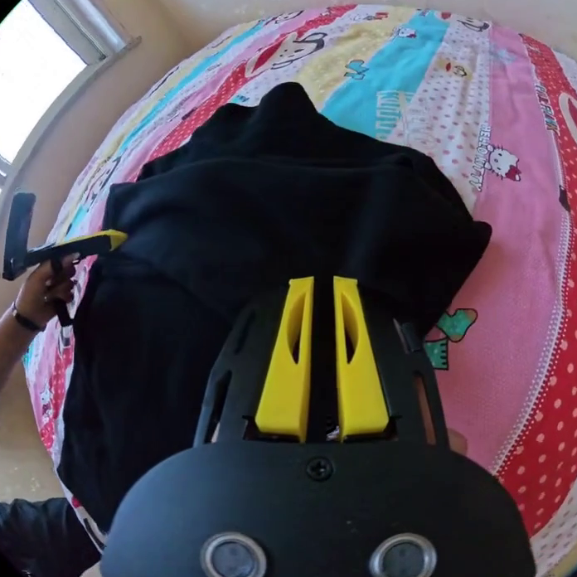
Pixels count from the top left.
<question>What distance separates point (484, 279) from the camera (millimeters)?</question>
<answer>Estimated at 134 millimeters.</answer>
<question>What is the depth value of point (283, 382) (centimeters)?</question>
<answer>Close to 7.0 centimeters.</answer>
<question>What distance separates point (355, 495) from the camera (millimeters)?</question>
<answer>Point (355, 495) sits about 37 millimeters away.</answer>
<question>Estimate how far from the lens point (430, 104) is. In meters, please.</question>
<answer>About 0.195 meters.</answer>
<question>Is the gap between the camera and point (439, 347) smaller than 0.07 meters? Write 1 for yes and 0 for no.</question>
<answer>0</answer>
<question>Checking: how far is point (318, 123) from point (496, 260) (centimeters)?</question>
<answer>I get 20.3 centimeters.</answer>
